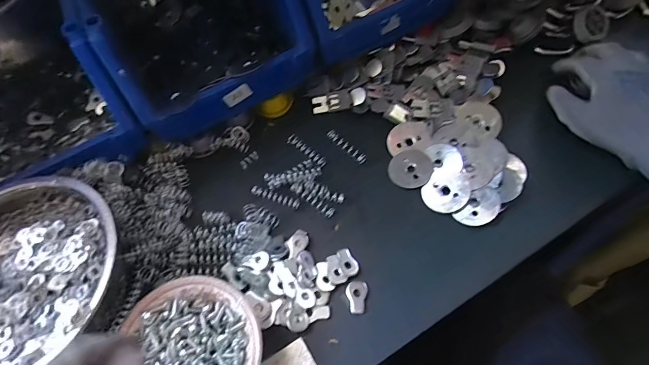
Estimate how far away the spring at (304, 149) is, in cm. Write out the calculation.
Opposite edges: (288, 137), (325, 165)
Real span: about 5.3 cm
Apparent span = sqrt((325 - 288)^2 + (165 - 137)^2) = 46 px
Focal length: about 380 px
Distance from the camera = focal length * real span / apparent span = 380 * 5.3 / 46 = 43.8 cm
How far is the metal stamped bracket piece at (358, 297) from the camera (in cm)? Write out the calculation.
Opposite edges: (356, 280), (356, 314)
Real span: about 3.1 cm
Apparent span = 314 - 280 = 34 px
Distance from the camera = focal length * real span / apparent span = 380 * 3.1 / 34 = 34.6 cm
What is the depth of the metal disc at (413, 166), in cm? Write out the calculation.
Opposite edges: (387, 169), (433, 169)
Real span: about 5.0 cm
Apparent span = 433 - 387 = 46 px
Distance from the camera = focal length * real span / apparent span = 380 * 5.0 / 46 = 41.3 cm
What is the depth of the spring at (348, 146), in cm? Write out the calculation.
Opposite edges: (327, 132), (365, 162)
Real span: about 5.5 cm
Apparent span = sqrt((365 - 327)^2 + (162 - 132)^2) = 48 px
Distance from the camera = focal length * real span / apparent span = 380 * 5.5 / 48 = 43.5 cm
